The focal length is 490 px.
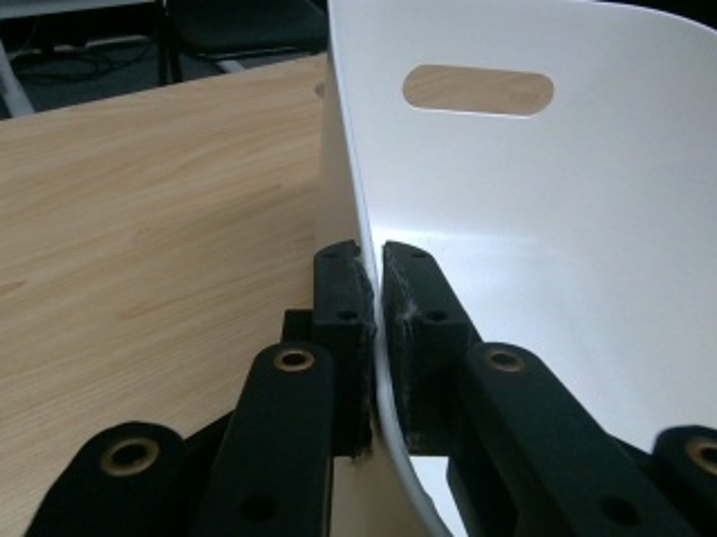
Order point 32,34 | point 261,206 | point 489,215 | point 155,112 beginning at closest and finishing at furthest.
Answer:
point 489,215
point 261,206
point 155,112
point 32,34

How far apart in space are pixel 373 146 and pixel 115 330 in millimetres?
169

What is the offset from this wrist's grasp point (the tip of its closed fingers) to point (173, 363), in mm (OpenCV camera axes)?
(-94, 40, 123)

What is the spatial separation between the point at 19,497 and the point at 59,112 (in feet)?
1.081

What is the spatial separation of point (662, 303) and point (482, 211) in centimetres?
10.5

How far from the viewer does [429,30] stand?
0.234m

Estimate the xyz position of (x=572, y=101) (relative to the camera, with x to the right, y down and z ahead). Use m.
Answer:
(0.114, -0.090, 0.268)

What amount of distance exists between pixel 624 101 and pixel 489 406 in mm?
255

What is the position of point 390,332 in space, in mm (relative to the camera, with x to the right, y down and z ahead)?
(6, 11, 86)

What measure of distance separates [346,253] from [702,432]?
0.211 feet

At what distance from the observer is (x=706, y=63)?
0.236 m

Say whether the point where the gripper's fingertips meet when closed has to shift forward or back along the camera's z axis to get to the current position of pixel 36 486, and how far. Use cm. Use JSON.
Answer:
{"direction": "forward", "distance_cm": 7.4}

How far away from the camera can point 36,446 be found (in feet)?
0.653

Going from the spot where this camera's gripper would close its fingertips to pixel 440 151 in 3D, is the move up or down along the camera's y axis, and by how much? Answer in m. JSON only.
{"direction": "up", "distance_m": 0.073}

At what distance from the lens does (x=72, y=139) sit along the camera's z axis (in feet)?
1.208

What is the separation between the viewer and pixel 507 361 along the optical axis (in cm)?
7.3

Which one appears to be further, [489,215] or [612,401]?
[489,215]

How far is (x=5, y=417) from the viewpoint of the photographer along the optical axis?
0.206 meters

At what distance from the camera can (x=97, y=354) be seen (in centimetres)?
23.5

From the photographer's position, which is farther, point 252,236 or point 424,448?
point 252,236

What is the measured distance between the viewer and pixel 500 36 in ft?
0.797

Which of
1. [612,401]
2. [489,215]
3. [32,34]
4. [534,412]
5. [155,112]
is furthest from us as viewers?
[32,34]

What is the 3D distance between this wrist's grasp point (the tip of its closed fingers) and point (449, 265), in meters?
0.185

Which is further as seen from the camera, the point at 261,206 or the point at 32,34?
the point at 32,34

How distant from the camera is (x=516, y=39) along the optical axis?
0.803ft

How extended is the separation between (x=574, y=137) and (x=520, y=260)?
0.076 metres

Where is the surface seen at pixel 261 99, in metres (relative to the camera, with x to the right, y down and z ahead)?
(-0.092, -0.158, 0.450)
